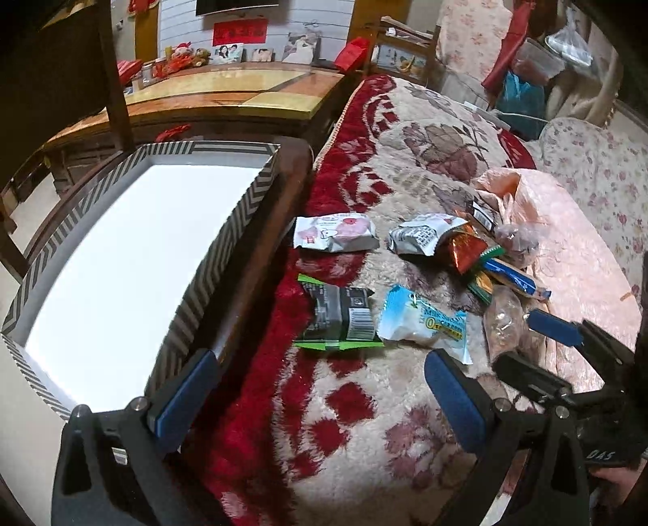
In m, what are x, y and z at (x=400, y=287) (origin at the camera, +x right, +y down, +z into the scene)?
(0.064, 0.007, 0.192)

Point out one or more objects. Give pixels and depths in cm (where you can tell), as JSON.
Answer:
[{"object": "red pack", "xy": [465, 249], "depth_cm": 19.5}, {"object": "floral sofa", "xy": [599, 162]}, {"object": "blue biscuit pack", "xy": [514, 277], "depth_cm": 19.2}, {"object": "dark wooden rail", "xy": [267, 259], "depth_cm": 20.8}, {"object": "black-and-green pack", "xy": [340, 317], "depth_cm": 16.7}, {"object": "light-blue Sachima pack", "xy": [423, 323], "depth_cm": 17.2}]

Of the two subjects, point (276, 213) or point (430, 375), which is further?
point (276, 213)

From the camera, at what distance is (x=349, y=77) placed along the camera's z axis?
3.672ft

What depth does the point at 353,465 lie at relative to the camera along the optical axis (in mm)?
130

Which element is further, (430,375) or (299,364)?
(299,364)

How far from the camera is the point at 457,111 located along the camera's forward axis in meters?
0.444

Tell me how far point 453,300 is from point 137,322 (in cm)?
27.5

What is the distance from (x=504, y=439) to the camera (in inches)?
1.75

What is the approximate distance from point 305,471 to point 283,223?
212 mm

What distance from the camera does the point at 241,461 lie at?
0.126 meters

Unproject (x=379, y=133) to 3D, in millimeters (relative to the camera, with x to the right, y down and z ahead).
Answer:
(115, -283, 415)

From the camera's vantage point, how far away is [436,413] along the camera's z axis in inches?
6.07

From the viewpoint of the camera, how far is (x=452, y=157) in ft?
1.332

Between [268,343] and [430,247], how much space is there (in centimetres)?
14.9

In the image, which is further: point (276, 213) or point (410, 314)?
point (276, 213)

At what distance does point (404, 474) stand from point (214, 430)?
0.135 meters

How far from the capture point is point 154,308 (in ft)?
0.537
